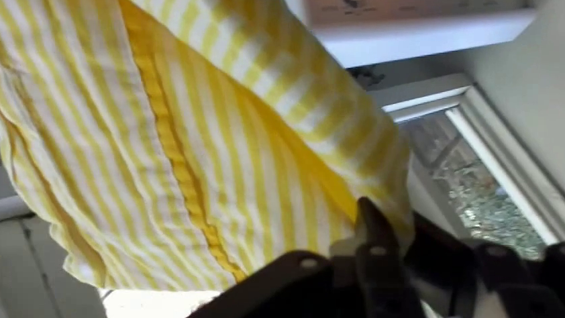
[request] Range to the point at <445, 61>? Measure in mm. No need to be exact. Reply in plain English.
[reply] About 1329 millimetres.
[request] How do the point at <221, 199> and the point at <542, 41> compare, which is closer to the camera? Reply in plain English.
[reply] Pretty sure it's the point at <221, 199>.
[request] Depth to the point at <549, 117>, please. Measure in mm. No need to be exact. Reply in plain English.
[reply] Depth: 1116 millimetres.
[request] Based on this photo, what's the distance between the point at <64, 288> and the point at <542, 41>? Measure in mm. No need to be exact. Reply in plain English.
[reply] Around 1060 millimetres, point to point.
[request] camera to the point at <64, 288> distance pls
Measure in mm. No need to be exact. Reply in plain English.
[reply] Its depth is about 605 millimetres.
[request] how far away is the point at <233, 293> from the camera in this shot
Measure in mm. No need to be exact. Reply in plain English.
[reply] The camera is 107 millimetres from the point at <233, 293>.
